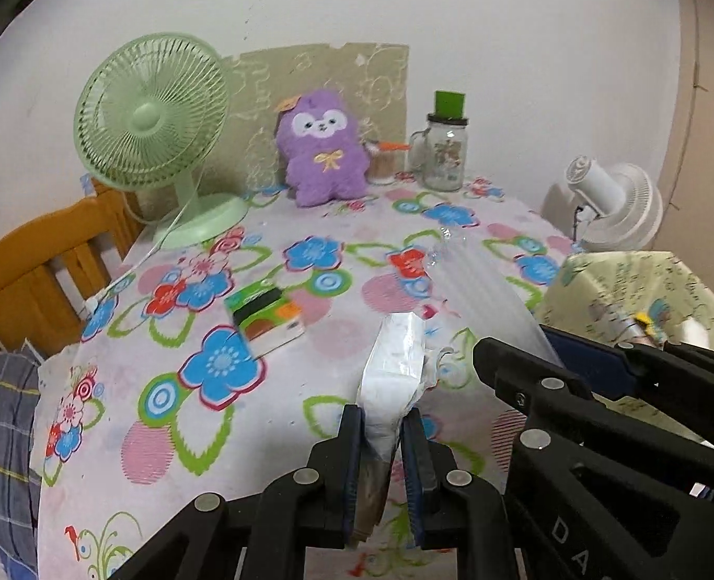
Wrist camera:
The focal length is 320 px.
1. depth check: the white pouch at x=393, y=370 beyond the spot at pixel x=197, y=349? (yes/no)
no
2. depth check: the spot at pixel x=534, y=94 beyond the spot at pixel x=122, y=300? (yes/no)
yes
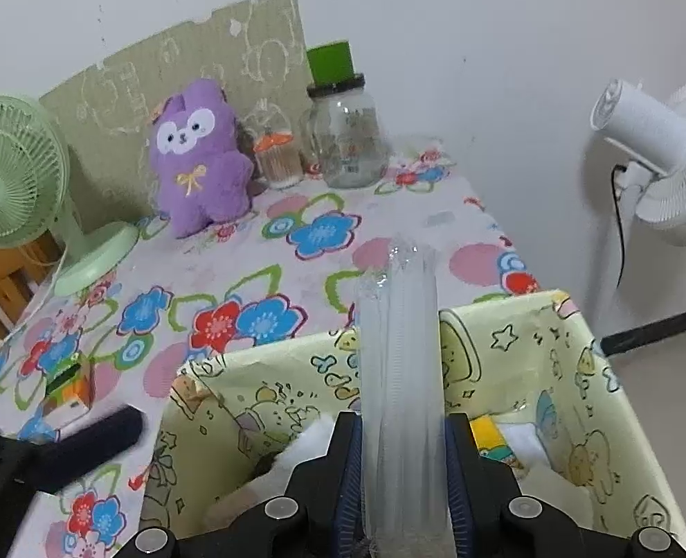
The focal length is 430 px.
3. depth check: the spot at pixel x=662, y=414 beyond the spot at pixel x=192, y=441? (yes/no)
yes
4. depth check: the yellow fabric bin at x=543, y=342 beyond the spot at pixel x=103, y=502? (yes/no)
no
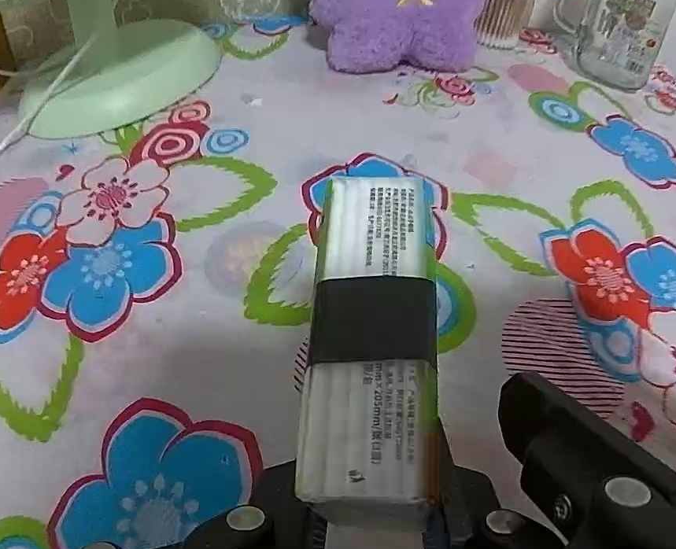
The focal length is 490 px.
5. depth check: the flowered tablecloth at x=112, y=367 beyond the tissue pack at x=374, y=336? (yes/no)
yes
6. depth check: the spot at pixel x=378, y=312 beyond the spot at pixel x=35, y=153? (yes/no)
no
